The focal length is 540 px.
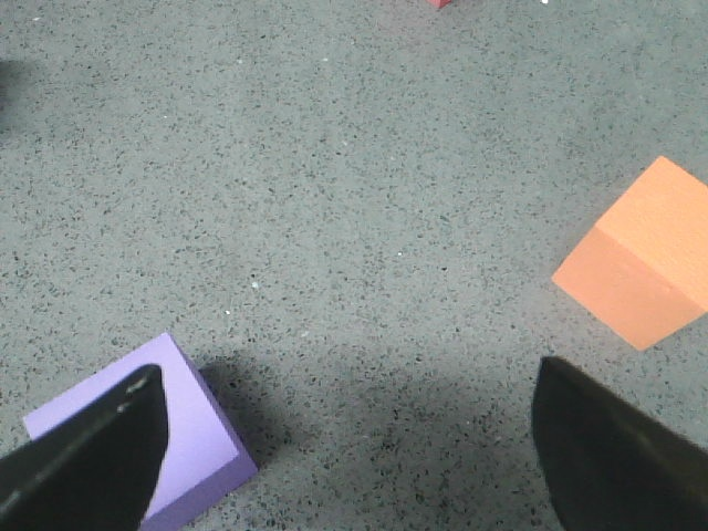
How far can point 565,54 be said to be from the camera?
39.3 cm

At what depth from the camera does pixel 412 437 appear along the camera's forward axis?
270 mm

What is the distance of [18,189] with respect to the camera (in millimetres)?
324

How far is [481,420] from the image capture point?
0.275 m

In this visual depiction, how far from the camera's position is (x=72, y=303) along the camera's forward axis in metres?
0.294

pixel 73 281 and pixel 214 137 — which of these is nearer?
pixel 73 281

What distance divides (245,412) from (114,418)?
188 millimetres

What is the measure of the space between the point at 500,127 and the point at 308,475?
24.4cm

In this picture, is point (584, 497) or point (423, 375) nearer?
point (584, 497)

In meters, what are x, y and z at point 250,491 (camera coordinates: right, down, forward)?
(-0.047, 0.112, 0.256)

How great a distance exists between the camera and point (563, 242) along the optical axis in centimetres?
32.2

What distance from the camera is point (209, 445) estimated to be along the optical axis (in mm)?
207

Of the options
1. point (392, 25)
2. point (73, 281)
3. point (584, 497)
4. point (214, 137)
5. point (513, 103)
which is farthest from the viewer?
point (392, 25)

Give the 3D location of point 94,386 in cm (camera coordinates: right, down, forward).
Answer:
(-10.0, 5.2, 21.5)

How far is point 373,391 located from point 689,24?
36.9 centimetres

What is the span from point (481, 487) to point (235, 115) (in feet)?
0.857

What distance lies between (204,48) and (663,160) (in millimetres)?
295

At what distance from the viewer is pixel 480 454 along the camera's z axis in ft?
0.878

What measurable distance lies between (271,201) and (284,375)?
106mm

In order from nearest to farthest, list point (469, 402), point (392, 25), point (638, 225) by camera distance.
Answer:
point (638, 225)
point (469, 402)
point (392, 25)

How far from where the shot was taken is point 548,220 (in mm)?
329

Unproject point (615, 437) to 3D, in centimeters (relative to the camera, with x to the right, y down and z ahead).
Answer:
(4.2, 2.9, 8.6)
